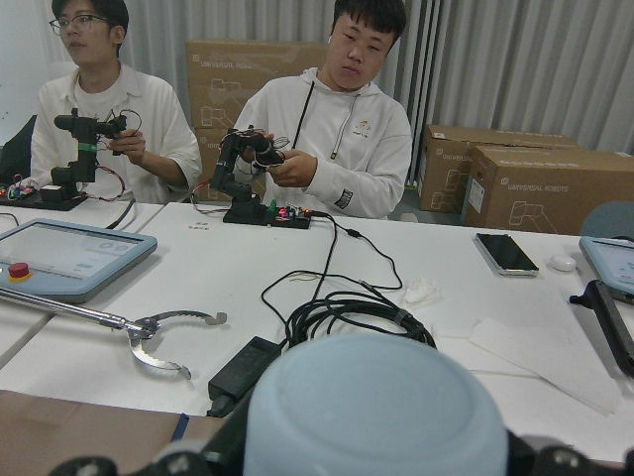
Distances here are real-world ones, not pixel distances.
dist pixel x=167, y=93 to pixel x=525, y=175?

1.80 metres.

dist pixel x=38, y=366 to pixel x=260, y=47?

2.30 metres.

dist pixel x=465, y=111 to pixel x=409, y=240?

2.36 metres.

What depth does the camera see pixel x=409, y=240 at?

1.00 metres.

